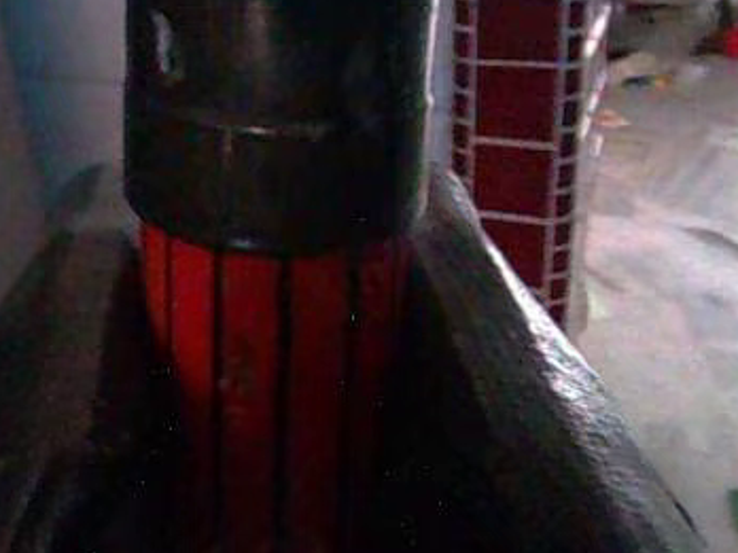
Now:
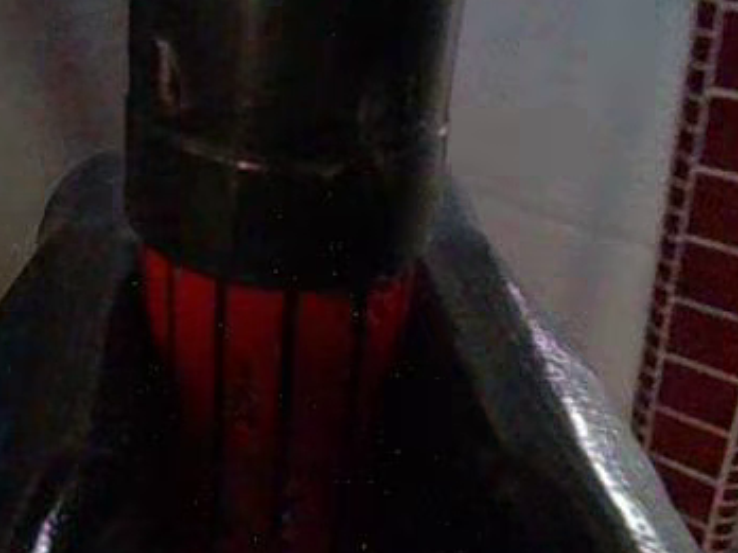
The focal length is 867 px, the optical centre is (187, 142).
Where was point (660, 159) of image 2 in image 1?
hidden
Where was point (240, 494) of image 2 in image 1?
on the gripper
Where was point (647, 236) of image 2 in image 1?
hidden
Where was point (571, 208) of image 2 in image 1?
hidden
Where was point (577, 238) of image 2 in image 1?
hidden
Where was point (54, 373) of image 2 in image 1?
on the gripper
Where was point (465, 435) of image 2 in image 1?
on the gripper
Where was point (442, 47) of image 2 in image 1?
on the gripper
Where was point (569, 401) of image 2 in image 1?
on the gripper
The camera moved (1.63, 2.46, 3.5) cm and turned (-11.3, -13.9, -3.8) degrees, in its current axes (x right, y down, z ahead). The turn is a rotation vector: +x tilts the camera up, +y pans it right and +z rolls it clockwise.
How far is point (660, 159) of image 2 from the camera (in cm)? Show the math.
In image 1: hidden, so can't triangulate
Estimated depth ~ 50.8 cm
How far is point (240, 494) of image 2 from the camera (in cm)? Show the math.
In image 1: it moves with the camera, so can't triangulate
Estimated depth ~ 6.8 cm
